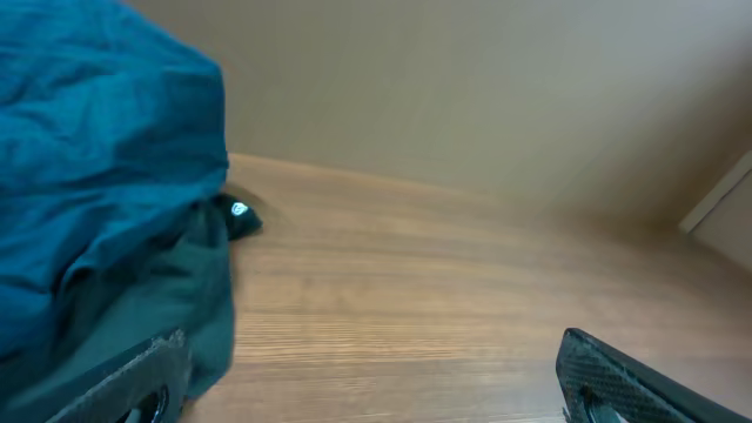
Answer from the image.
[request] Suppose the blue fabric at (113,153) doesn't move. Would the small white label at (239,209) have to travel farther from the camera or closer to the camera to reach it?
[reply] closer
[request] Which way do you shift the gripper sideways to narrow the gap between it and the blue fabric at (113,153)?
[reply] left
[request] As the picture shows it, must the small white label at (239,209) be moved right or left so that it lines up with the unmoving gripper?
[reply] right
